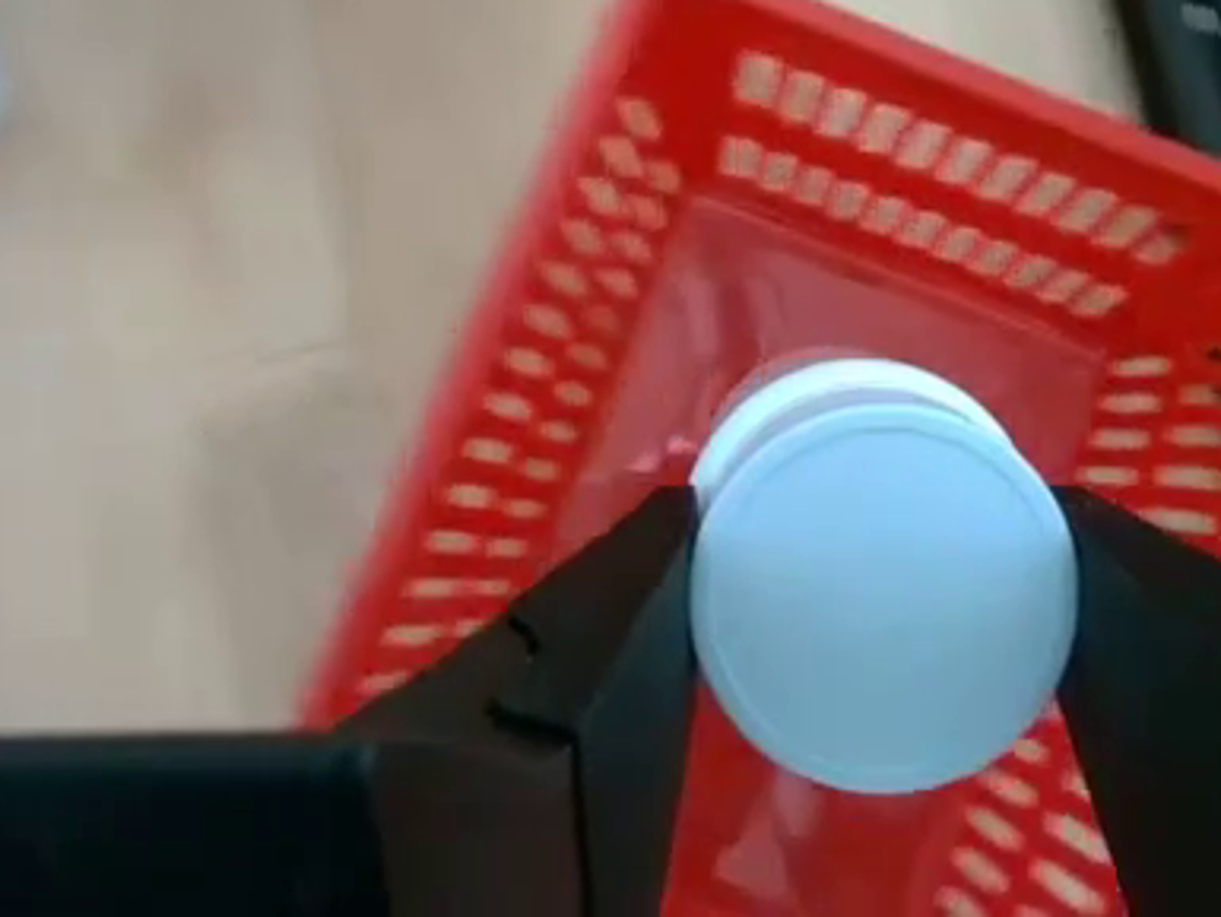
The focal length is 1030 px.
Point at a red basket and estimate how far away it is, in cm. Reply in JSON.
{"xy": [813, 191], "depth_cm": 18.2}
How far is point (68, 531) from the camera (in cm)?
17.8
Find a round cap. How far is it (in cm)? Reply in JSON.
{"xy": [883, 582], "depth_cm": 8.7}
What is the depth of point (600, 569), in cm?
8.3
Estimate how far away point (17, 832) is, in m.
0.036
